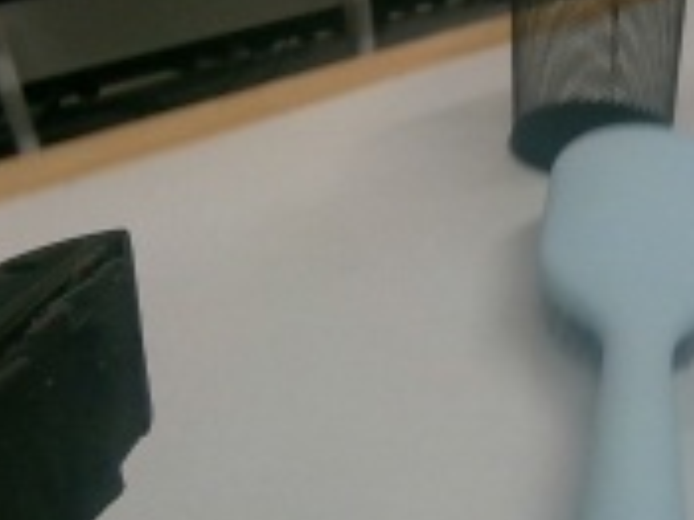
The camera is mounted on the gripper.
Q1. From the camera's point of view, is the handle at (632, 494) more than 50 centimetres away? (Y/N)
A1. N

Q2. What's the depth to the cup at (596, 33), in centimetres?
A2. It's about 35.6 centimetres away.

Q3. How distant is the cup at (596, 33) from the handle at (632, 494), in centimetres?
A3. I'd say 22.1 centimetres.

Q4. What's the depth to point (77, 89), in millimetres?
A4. 2215 millimetres.

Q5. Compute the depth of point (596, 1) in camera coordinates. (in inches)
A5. Around 13.7 inches.

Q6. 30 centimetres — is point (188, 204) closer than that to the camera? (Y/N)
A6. N

